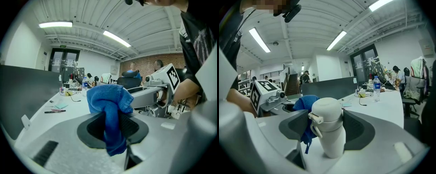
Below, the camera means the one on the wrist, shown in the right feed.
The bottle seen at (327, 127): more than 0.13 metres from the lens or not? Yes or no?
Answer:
no
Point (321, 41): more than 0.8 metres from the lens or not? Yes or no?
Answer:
yes
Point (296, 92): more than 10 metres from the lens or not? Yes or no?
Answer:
no
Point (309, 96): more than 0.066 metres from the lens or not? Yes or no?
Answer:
yes
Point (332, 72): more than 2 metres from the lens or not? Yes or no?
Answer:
yes
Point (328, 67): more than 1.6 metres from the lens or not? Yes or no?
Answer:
yes
